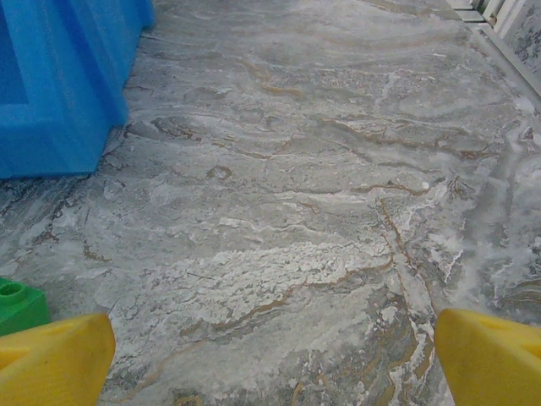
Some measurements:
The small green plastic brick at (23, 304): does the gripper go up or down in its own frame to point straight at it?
Down.
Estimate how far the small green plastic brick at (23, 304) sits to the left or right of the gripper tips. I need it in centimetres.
10.0 cm left.
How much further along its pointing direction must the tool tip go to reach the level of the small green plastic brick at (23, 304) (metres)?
0.031 m.
